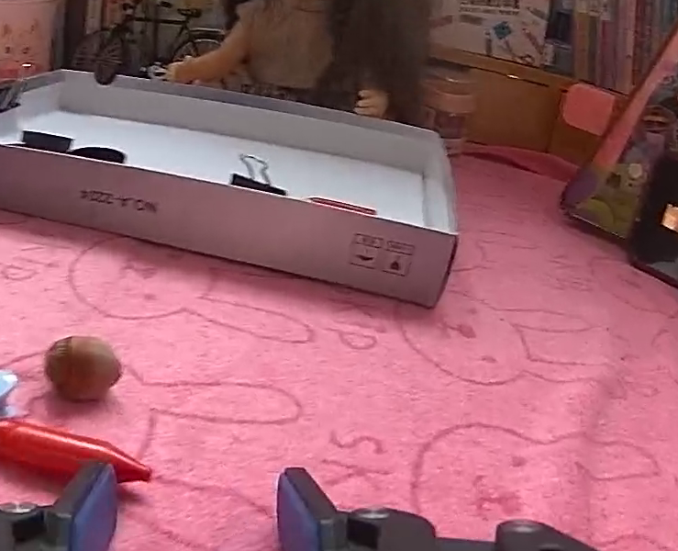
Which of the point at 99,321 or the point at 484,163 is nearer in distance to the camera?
the point at 99,321

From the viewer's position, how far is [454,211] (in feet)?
1.10

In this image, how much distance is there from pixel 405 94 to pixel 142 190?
31.3 cm

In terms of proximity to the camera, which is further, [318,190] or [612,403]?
[318,190]

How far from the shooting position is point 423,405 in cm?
23.6

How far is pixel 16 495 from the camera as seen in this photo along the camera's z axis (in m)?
0.16

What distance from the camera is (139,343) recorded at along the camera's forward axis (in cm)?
23.5

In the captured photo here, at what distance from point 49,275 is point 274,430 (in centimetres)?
12.1

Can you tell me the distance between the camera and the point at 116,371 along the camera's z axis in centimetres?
20.0

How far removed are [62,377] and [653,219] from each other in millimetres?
385

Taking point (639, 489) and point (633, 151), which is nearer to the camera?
point (639, 489)

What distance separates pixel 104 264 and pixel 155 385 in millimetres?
88

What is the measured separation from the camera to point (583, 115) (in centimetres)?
49.7

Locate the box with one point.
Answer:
[160,217]

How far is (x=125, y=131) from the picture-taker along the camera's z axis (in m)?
0.48

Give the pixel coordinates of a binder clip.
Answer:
(256, 175)

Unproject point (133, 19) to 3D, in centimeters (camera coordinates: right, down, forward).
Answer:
(-19.6, -25.9, 62.9)

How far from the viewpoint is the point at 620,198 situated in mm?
463

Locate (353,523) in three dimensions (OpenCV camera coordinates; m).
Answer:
(0.003, 0.037, 0.099)
